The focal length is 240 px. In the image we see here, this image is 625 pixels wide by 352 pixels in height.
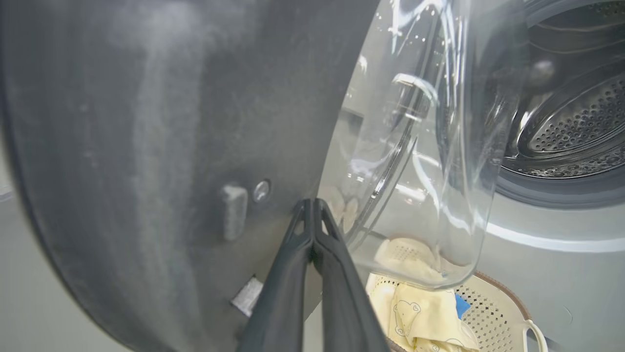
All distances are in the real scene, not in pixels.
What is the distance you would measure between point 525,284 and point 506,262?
0.186 feet

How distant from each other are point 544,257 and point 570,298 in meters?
0.094

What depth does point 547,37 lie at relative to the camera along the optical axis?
0.294 m

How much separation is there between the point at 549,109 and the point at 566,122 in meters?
0.032

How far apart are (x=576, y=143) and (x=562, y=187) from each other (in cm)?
7.5

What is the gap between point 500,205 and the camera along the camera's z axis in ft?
1.357

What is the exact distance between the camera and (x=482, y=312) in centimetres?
45.8

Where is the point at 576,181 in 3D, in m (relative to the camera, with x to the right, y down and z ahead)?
(0.422, 0.016, 0.363)

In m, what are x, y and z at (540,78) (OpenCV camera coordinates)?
(0.331, -0.133, 0.333)

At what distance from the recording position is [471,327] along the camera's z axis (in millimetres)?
471

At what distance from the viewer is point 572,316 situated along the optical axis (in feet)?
1.333

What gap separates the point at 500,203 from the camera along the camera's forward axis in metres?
0.413

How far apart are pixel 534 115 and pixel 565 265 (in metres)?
0.258

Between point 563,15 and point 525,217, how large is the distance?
0.302 m

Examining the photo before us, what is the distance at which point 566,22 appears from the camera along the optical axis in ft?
0.902

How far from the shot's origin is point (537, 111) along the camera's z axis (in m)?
0.357

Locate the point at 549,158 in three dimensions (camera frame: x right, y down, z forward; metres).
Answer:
(0.387, -0.020, 0.376)

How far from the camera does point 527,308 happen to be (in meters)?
0.453
